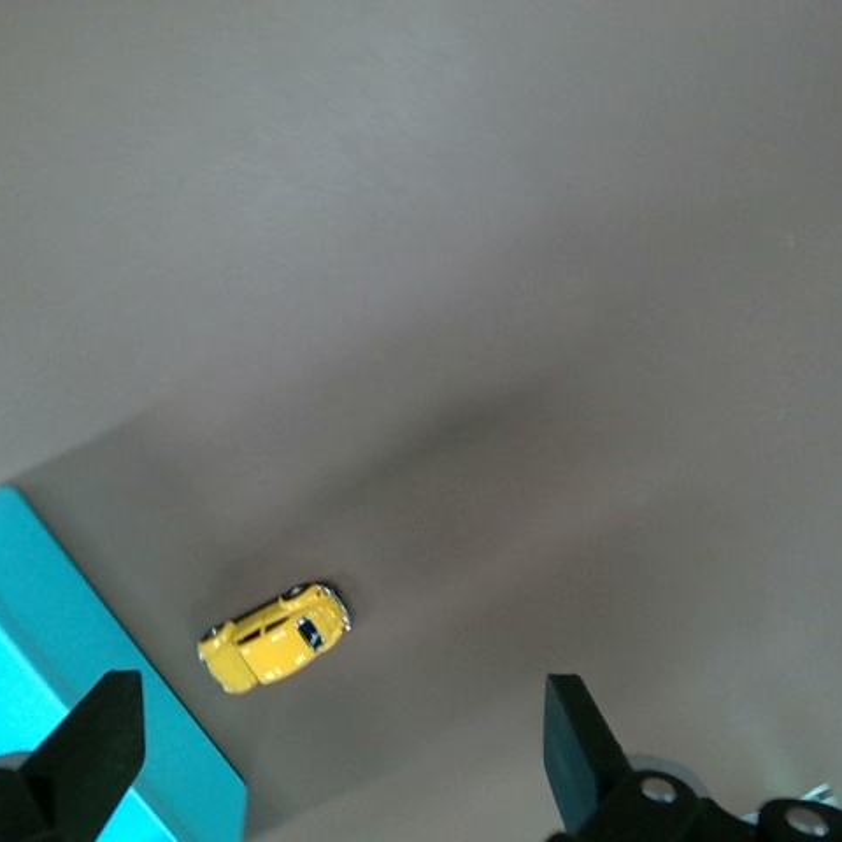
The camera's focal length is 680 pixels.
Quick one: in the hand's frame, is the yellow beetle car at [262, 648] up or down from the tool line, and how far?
11.4 cm down

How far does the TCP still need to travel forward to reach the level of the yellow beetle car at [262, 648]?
29.0 cm

